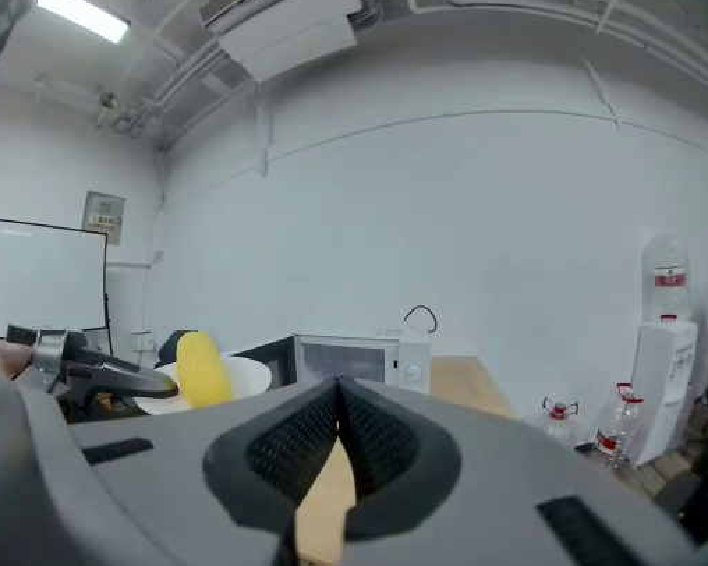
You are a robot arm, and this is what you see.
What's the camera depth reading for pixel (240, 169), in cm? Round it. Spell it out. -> One hundred forty-two centimetres.
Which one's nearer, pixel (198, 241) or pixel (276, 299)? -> Pixel (276, 299).
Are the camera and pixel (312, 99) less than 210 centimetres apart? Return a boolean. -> True
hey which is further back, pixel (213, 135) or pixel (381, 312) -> Pixel (213, 135).
